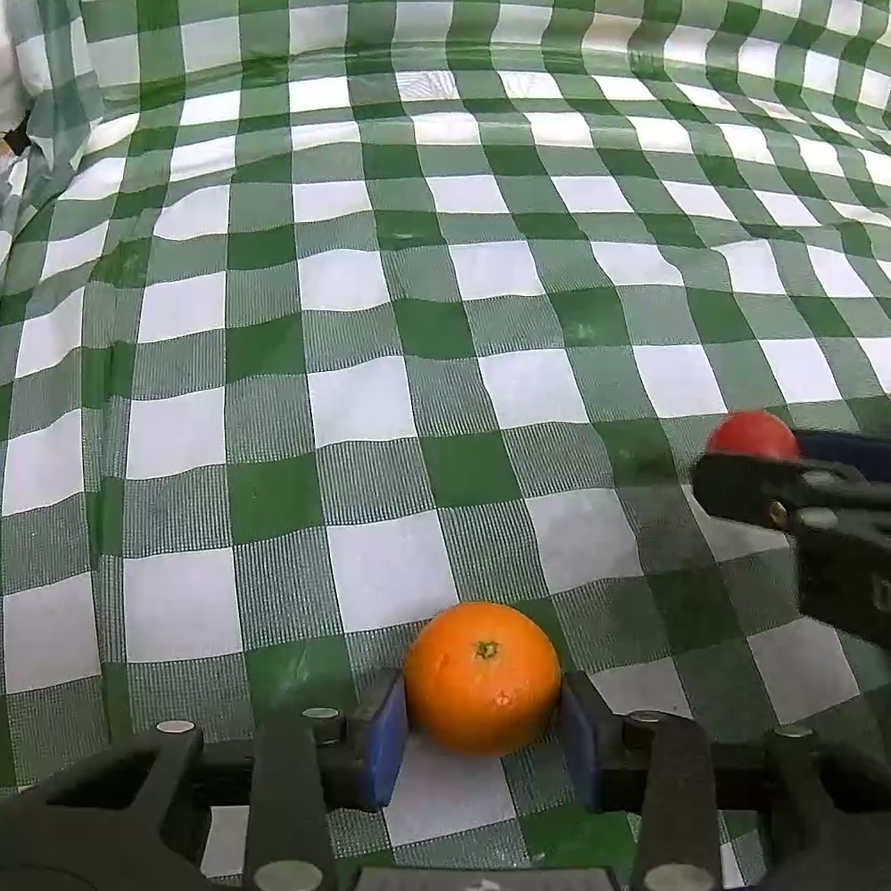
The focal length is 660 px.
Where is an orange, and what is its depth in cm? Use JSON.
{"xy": [483, 672], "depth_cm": 13.9}
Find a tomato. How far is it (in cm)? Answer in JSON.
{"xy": [755, 434], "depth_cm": 17.5}
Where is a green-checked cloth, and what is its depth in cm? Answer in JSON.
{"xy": [374, 281], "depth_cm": 23.7}
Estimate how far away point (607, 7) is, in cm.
31.9
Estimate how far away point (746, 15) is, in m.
0.332
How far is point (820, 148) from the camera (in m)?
0.349
